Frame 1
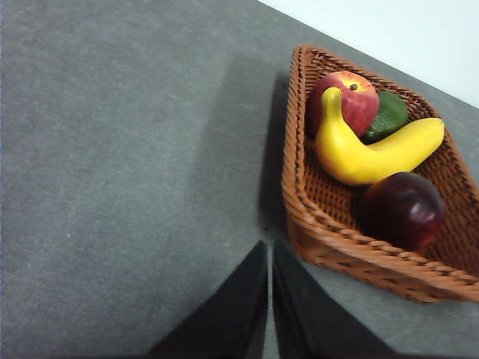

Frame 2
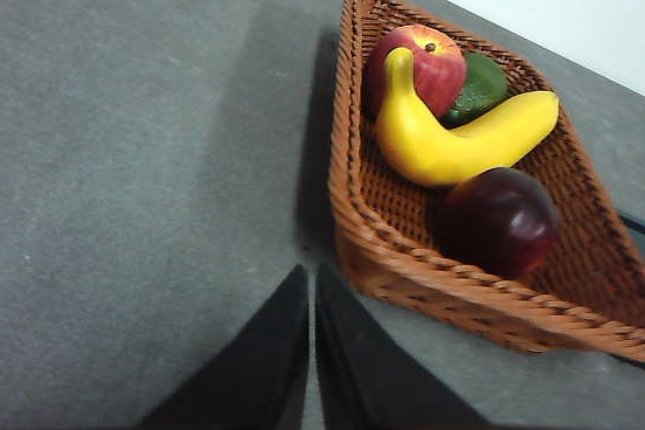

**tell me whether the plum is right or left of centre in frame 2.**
right

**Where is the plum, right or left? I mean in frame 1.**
right

